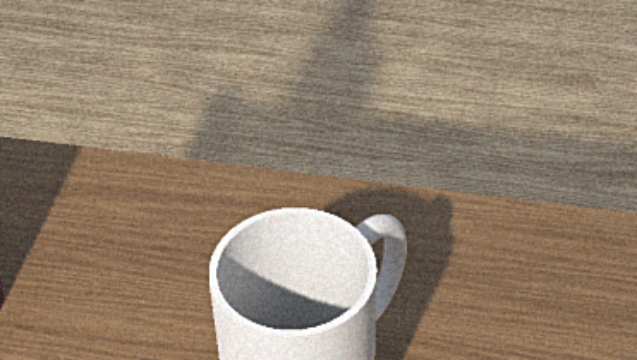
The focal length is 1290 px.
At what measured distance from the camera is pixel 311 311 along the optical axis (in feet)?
1.853

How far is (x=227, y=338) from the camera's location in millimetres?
498

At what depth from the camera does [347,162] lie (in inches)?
65.10

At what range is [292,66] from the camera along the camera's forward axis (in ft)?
5.855

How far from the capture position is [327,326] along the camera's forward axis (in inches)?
18.87

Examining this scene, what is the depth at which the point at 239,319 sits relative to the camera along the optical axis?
1.582 feet
